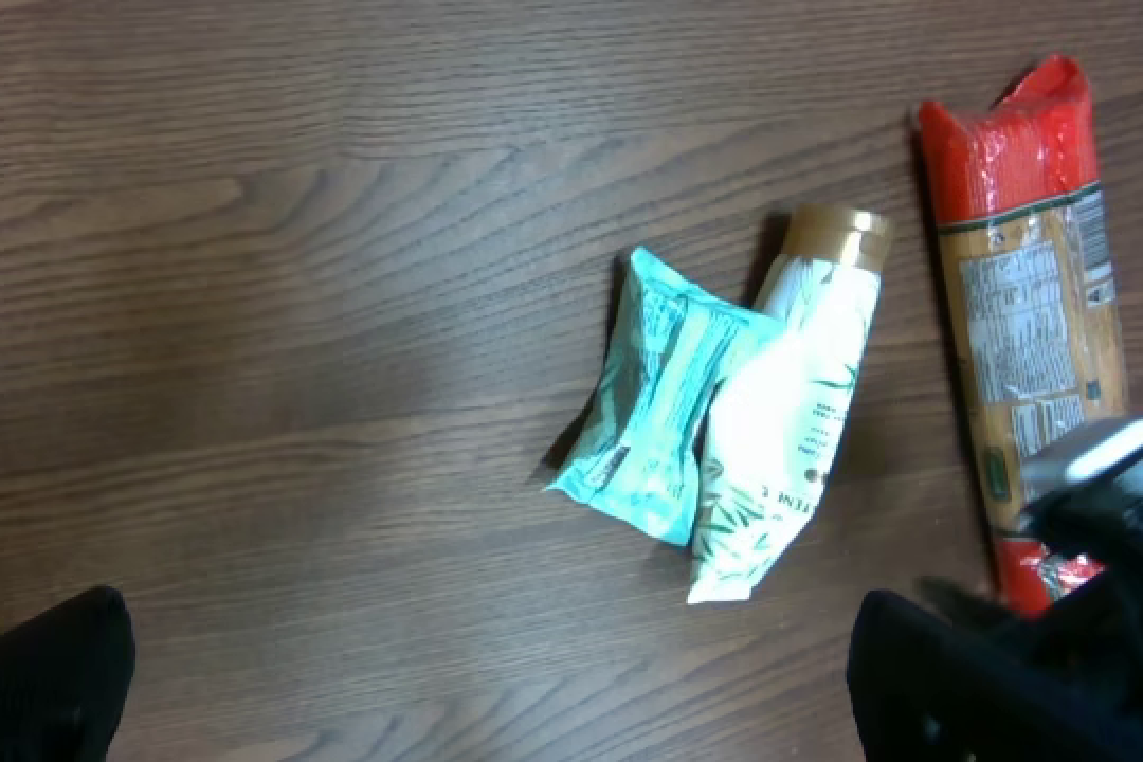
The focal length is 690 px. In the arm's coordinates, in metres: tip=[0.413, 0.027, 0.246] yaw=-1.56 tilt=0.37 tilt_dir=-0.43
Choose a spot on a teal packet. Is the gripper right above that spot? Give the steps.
Teal packet: at (686, 335)
Where the gripper would land: (395, 389)
Offset right in the picture ≈ 0.135 m
Offset up in the picture ≈ 0.029 m
Picture right, in the arm's axes = (cos(yaw), sin(yaw)) = (cos(-1.56), sin(-1.56)) = (0.011, -1.000)
Picture up, in the arm's axes = (-sin(yaw), cos(yaw)) = (1.000, 0.011)
Move = offset right × picture right + offset up × picture up = 0.135 × (0.011, -1.000) + 0.029 × (1.000, 0.011) = (0.030, -0.135) m
New position = tip + move = (0.413, 0.027) + (0.030, -0.135) = (0.443, -0.108) m
Distance to move = √(0.030² + (-0.135)²) = 0.138 m
Lined up (within 0.02 m)? 0.138 ≥ 0.02, so no
